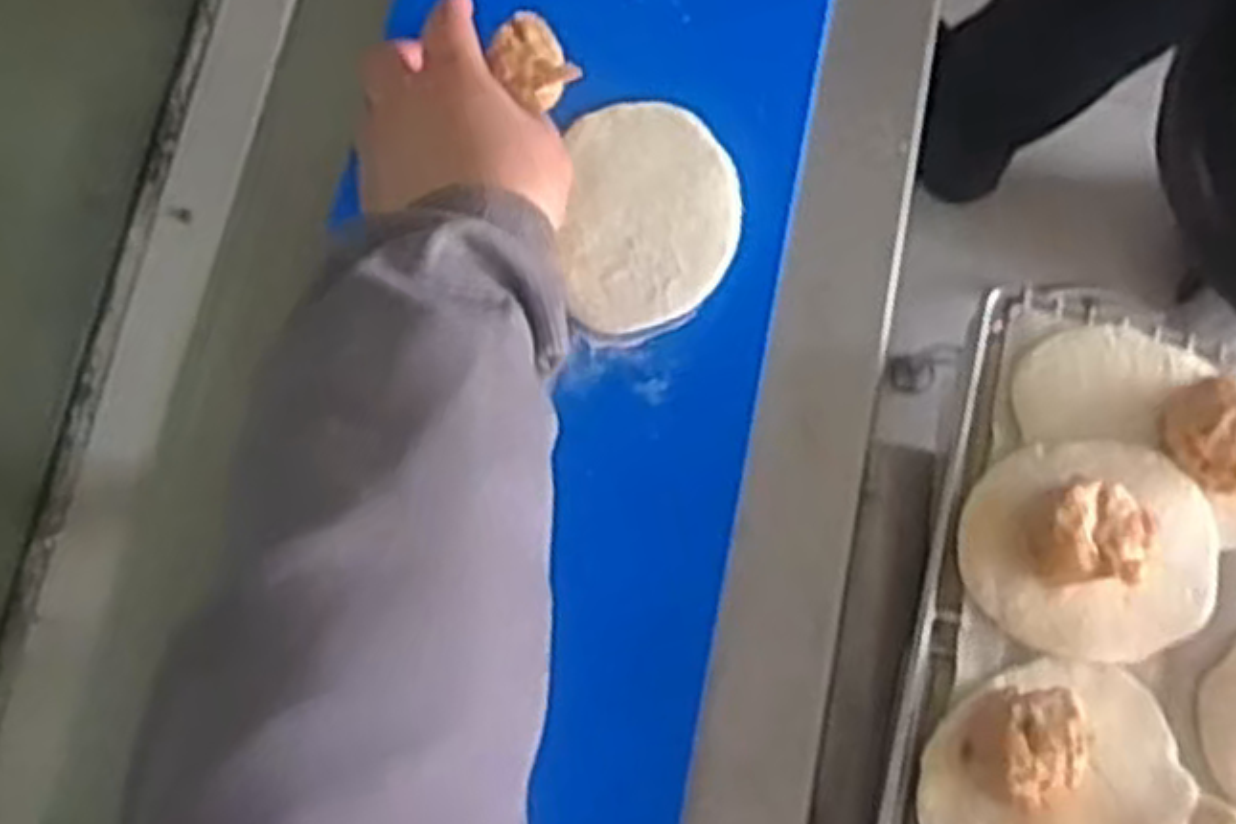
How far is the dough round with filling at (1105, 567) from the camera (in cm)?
53.0
